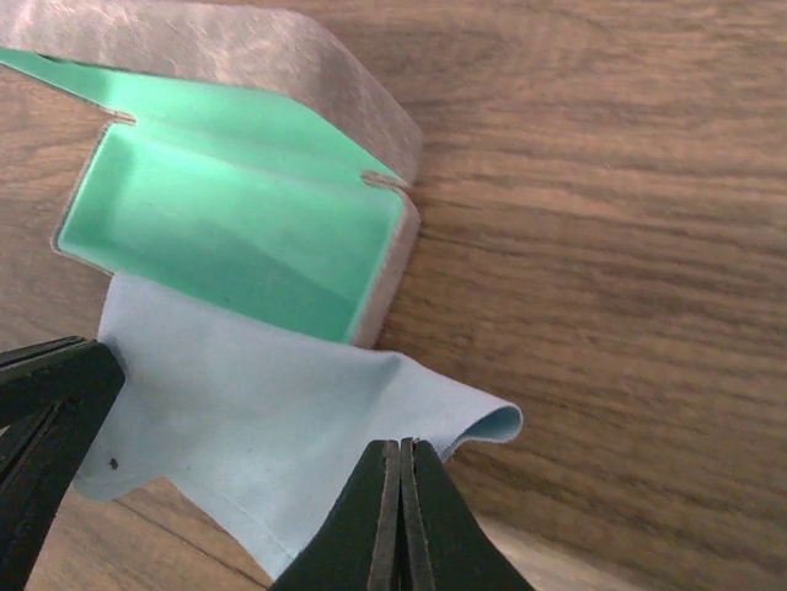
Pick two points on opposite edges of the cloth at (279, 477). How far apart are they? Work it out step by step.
Physical span ~ 6.8 cm
Edge pixels: (256, 559), (320, 340)
Span in the image = sqrt((320 - 256)**2 + (559 - 340)**2) = 228 px
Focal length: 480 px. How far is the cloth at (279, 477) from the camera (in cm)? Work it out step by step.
Distance = focal length * physical span / span in the image = 480 * 6.8 / 228 = 14.3 cm
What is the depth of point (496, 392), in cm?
14.2
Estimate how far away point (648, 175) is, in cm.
13.8
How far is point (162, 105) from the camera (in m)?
0.176
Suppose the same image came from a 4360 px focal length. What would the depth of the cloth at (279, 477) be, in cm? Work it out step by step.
Distance = focal length * physical span / span in the image = 4360 * 6.8 / 228 = 130.0 cm
